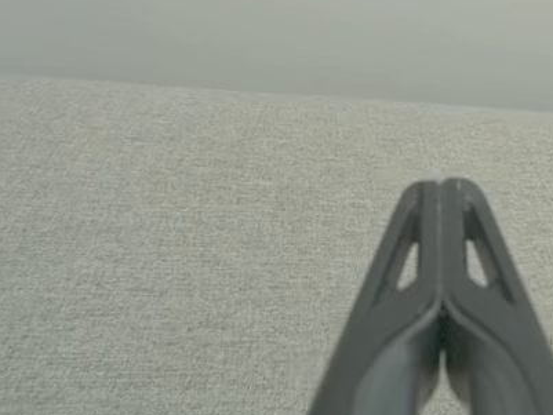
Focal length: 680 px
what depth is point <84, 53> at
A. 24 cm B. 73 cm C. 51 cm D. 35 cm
B

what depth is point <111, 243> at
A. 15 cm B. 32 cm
B

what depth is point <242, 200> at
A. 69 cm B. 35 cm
B

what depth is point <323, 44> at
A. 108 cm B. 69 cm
B

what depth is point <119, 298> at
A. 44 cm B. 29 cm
B

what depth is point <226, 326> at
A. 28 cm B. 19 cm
A

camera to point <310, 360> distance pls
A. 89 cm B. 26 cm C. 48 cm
B

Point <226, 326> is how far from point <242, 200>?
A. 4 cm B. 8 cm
B

